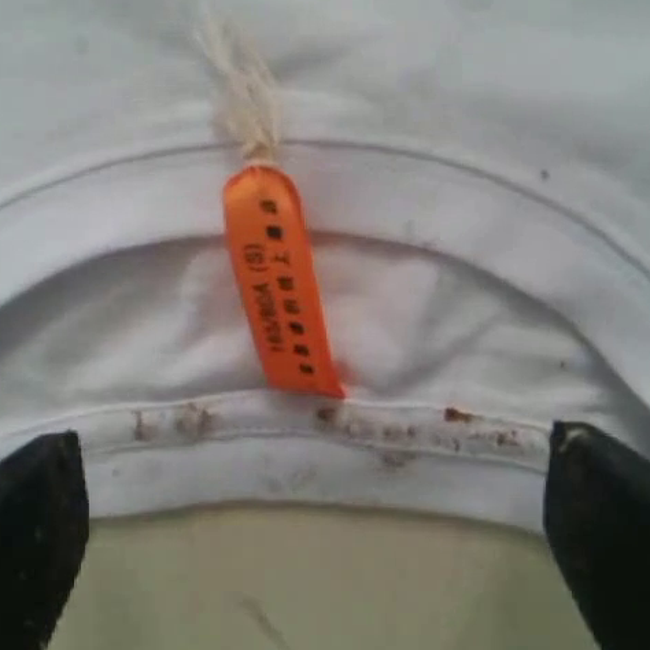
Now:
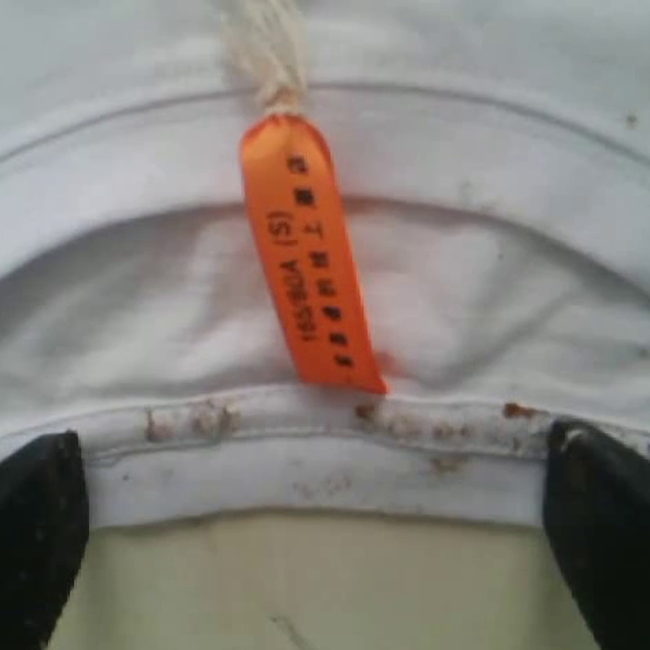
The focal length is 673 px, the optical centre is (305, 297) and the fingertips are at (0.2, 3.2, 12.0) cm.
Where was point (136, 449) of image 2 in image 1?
[125, 446]
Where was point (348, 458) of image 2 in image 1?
[312, 456]
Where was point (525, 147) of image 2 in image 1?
[459, 194]
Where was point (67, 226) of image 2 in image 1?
[74, 253]
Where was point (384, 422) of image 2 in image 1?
[342, 423]
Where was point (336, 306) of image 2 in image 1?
[300, 322]
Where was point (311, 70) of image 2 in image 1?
[285, 130]
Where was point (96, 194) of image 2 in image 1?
[100, 226]
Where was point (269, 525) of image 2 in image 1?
[241, 518]
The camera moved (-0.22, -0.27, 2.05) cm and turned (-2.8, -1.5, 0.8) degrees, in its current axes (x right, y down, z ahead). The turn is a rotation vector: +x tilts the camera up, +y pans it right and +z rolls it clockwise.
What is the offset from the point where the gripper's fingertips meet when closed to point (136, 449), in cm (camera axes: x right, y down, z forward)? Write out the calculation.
Match in image 1: (125, 446)
Lens distortion: small
Corrected for the turn = (125, 446) rotated by (2.8, 1.5, -0.8) degrees = (147, 413)
Parallax in y = 413 − 449 = -36 px
Pixels from centre = 413 − 297 = 116 px
Depth = (focal length × move down − pixels from centre × move ahead) / parallax = (673 × (-0.27) − 116 × 2.05) / (-36) = (-181.71 − 237.8) / (-36) = -419.51 / (-36) = 11.7 cm
Right of the camera = (x − centre x) × depth / focal length = (136 − 305) × 11.7 / 673 = -2.9 cm
Down from the camera = (y − centre y) × depth / focal length = (449 − 297) × 11.7 / 673 = 2.6 cm
From the fingertips = (right, down, depth) − fingertips = (-2.9, 2.6, 11.7) − (0.2, 3.2, 12.0) = (-3.1, -0.6, -0.3) cm
Would closing now pinch that exact spot? maybe
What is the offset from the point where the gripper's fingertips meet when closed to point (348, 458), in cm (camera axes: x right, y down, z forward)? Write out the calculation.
Match in image 1: (312, 456)
Lens distortion: small
Corrected for the turn = (312, 456) rotated by (2.8, 1.5, -0.8) degrees = (331, 422)
Parallax in y = 422 − 458 = -36 px
Pixels from centre = 422 − 297 = 125 px
Depth = (focal length × move down − pixels from centre × move ahead) / parallax = (673 × (-0.27) − 125 × 2.05) / (-36) = (-181.71 − 256.25) / (-36) = -437.96 / (-36) = 12.2 cm
Right of the camera = (x − centre x) × depth / focal length = (348 − 305) × 12.2 / 673 = 0.8 cm
Down from the camera = (y − centre y) × depth / focal length = (458 − 297) × 12.2 / 673 = 2.9 cm
From the fingertips = (right, down, depth) − fingertips = (0.8, 2.9, 12.2) − (0.2, 3.2, 12.0) = (0.6, -0.3, 0.2) cm
Would closing now pinch that exact spot? yes
